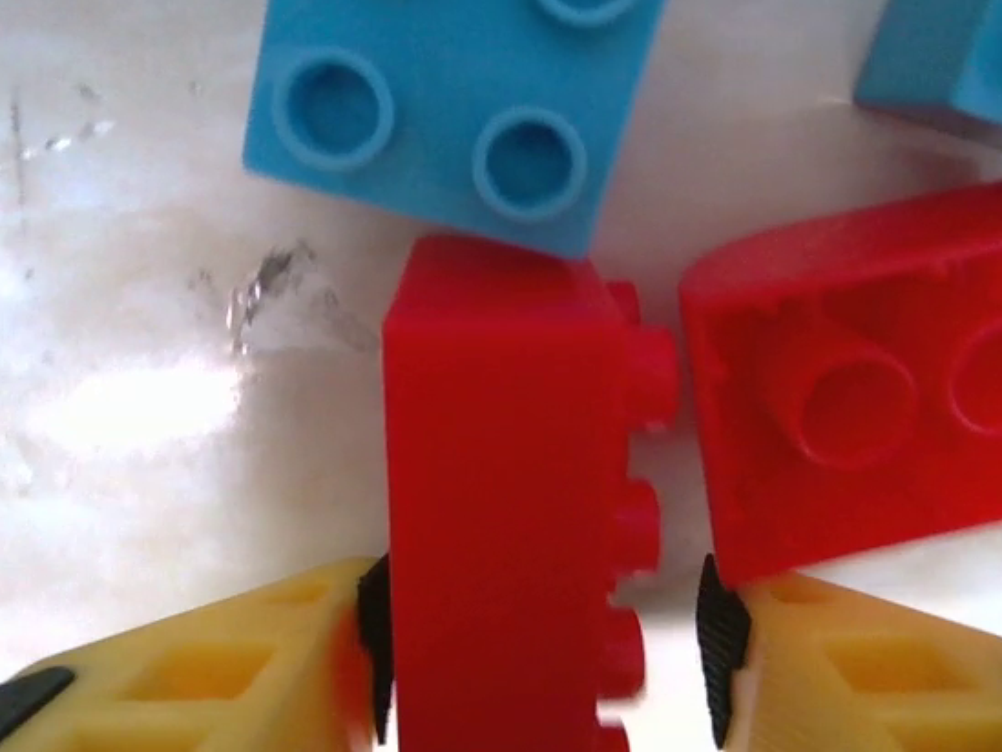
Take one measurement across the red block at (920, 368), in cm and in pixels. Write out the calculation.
Actual size ≈ 3.6 cm
Endpoints: (887, 207), (954, 530)
Size in the image = √((954 - 887)² + (530 - 207)²) = 330 px
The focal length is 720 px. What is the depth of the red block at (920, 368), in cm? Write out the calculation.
Distance from the camera = focal length · actual size / size in the image = 720 · 3.6 / 330 = 7.9 cm
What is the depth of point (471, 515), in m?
0.06
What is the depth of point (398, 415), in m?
0.06
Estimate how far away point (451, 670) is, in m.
0.07
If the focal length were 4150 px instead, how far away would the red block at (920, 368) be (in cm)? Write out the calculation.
Distance from the camera = focal length · actual size / size in the image = 4150 · 3.6 / 330 = 45.3 cm
